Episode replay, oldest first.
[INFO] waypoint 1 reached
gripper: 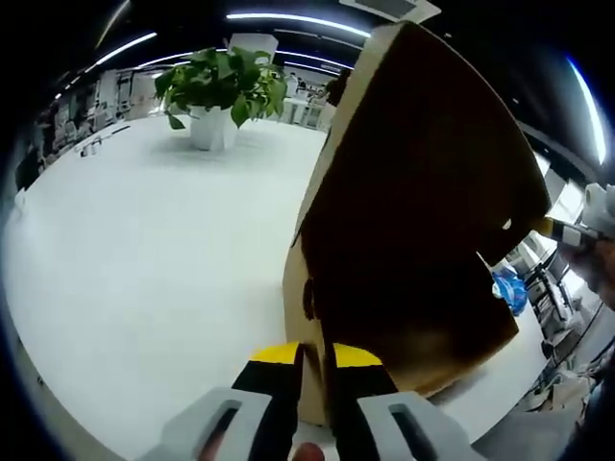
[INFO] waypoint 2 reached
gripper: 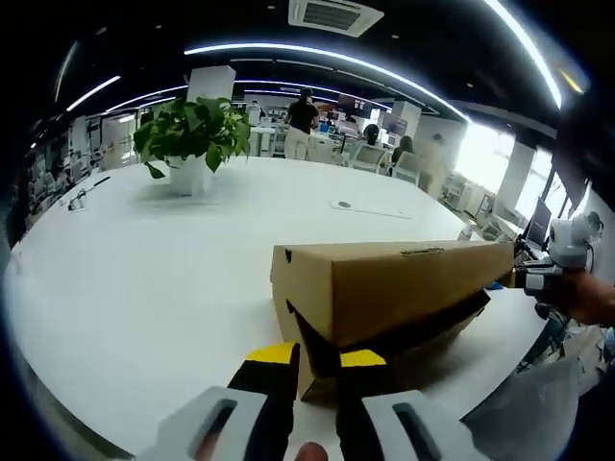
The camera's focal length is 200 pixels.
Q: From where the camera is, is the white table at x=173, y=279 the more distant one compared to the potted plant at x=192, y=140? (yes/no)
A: no
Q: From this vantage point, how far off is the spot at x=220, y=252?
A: 33.6 cm
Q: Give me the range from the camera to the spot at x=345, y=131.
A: 279.7 cm
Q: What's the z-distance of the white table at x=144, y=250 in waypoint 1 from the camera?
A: 19.3 cm
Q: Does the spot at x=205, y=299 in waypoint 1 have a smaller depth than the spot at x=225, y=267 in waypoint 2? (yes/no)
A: yes
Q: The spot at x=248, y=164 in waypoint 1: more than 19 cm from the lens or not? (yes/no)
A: yes
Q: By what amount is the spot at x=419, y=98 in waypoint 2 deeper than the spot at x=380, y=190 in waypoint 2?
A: 273.6 cm
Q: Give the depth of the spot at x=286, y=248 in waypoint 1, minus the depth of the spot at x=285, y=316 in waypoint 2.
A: 8.9 cm
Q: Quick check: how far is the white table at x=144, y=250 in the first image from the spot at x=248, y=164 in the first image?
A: 31.7 cm
